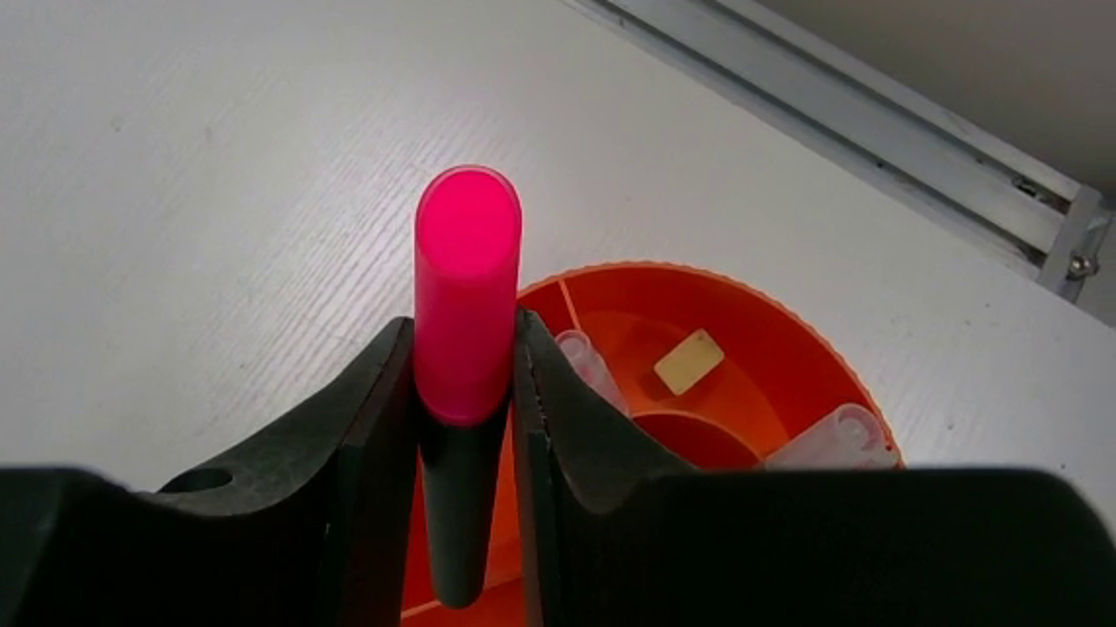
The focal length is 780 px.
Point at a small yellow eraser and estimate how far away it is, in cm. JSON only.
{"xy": [688, 362], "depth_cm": 25.7}
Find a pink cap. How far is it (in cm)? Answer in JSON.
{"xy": [464, 286], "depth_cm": 11.0}
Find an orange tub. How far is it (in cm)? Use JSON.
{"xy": [765, 315], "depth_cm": 23.2}
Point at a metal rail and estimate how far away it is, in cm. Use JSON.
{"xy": [686, 12], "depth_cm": 38.0}
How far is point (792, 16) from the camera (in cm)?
38.1
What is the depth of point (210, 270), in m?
0.322
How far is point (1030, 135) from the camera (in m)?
0.354
